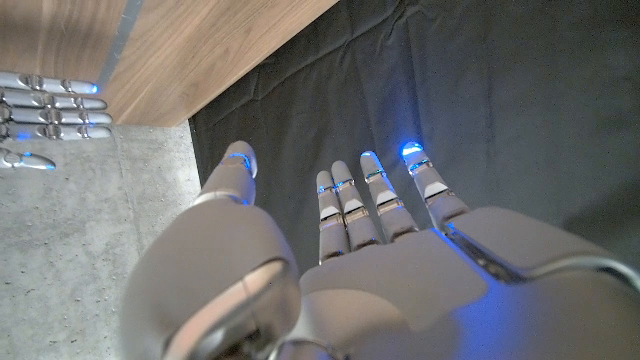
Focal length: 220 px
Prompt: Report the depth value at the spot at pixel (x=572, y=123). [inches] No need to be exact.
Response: ~12 inches

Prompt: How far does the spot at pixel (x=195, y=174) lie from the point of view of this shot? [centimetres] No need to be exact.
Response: ~91 centimetres

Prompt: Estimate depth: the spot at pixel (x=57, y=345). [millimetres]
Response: ~579 millimetres

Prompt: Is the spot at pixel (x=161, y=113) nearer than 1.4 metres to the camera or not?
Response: Yes

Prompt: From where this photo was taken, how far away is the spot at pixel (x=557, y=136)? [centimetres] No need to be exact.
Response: ~32 centimetres

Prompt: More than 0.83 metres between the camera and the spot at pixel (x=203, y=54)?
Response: No

